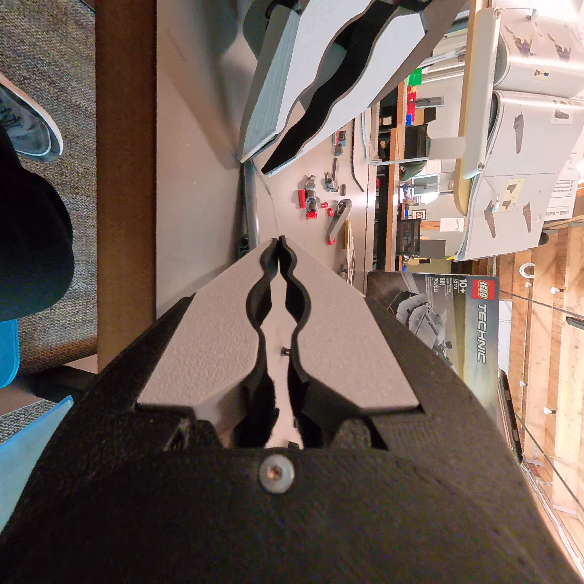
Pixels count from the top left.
[request] Is pixel <85, 268> less than 200 centimeters out from the lens? Write 1 for yes and 0 for no.
[reply] 1
[request] whats closer to the camera pixel <104, 194> or pixel <51, 60>
[reply] pixel <104, 194>
[request] how far away is pixel <300, 145> from pixel <460, 197>
Use centimeters.
[reply] around 40.2 centimeters
[request] Under 5.2 centimeters from the camera, pixel <370, 410>? Write 1 for yes and 0 for no.
[reply] 0
